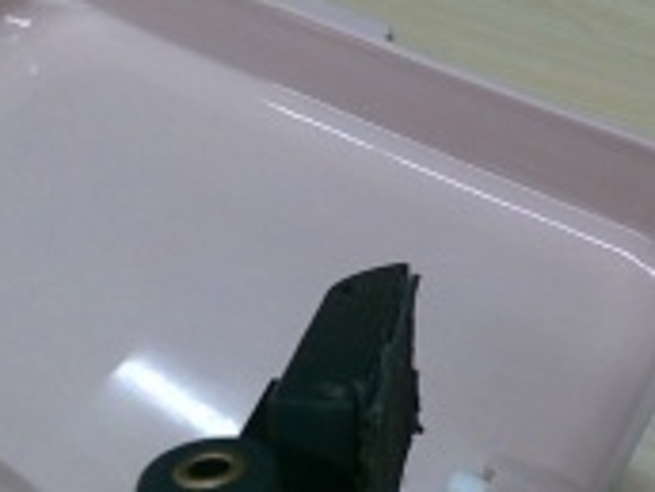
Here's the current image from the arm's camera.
In this image, the depth of the surface at (447, 150) is roughly 8.0 inches.
From the lens, the surface at (493, 158) is about 7.7 inches away.
Of the two, the surface at (146, 89) and the surface at (397, 20), the farther is the surface at (397, 20).
Measured from the camera, the surface at (211, 40) is 9.2 inches away.
The surface at (59, 24) appears at a camera distance of 10.1 inches.
The estimated depth of the surface at (43, 154) from the camera is 9.1 inches.
